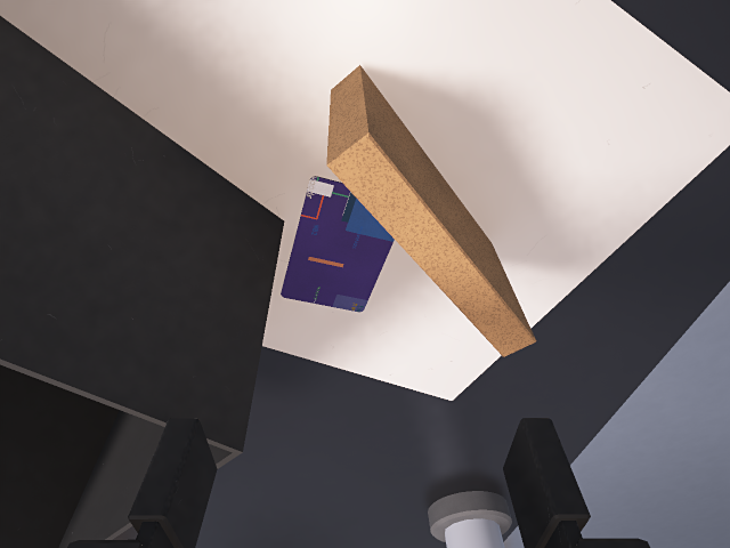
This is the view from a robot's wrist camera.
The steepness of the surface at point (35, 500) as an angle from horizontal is 90°.
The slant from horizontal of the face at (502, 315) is 0°.
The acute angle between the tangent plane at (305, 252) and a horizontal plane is 0°.
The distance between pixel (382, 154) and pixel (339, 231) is 11 centimetres.
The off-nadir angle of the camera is 40°.
